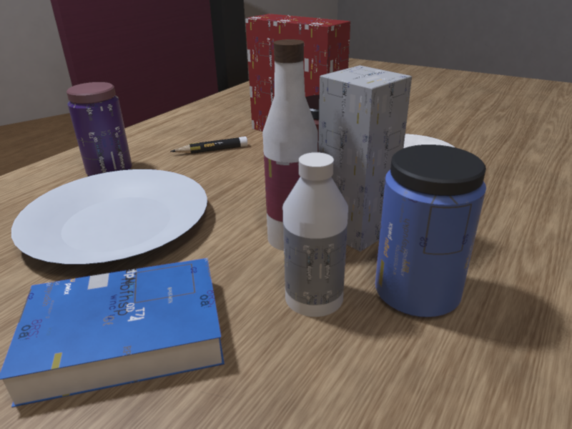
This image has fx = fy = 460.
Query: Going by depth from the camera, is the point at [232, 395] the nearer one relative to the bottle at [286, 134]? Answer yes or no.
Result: Yes
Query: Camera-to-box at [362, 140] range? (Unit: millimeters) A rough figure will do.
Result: About 479 mm
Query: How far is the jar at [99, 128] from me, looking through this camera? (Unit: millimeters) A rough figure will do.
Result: About 681 mm
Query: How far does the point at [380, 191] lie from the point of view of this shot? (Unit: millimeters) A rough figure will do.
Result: About 526 mm
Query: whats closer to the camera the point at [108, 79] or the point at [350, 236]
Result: The point at [350, 236]
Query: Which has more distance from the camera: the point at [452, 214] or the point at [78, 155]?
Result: The point at [78, 155]
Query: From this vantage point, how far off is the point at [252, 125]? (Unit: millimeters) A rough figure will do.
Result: About 905 mm
